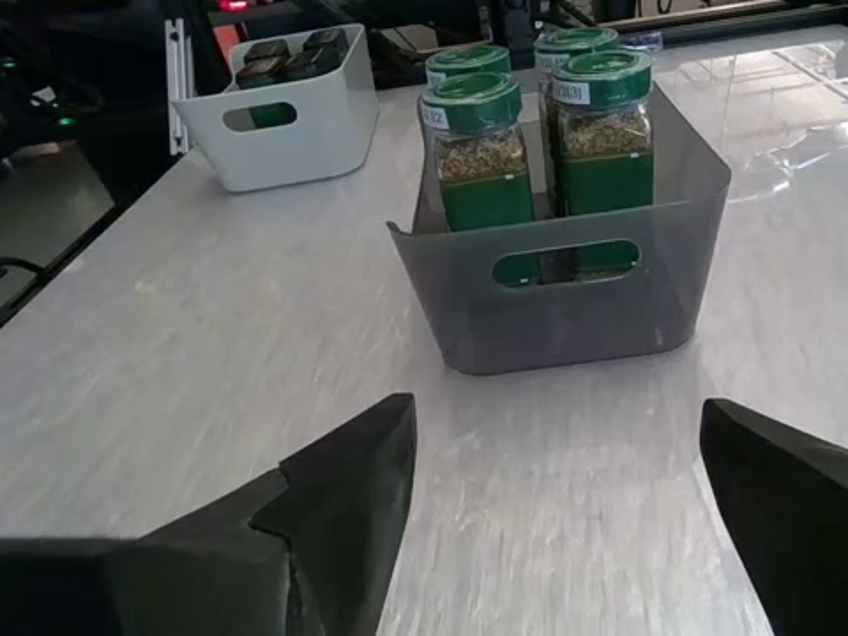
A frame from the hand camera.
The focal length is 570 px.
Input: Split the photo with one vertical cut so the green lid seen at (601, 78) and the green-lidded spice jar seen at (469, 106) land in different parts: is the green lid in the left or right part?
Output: right
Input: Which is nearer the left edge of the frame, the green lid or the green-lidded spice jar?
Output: the green-lidded spice jar
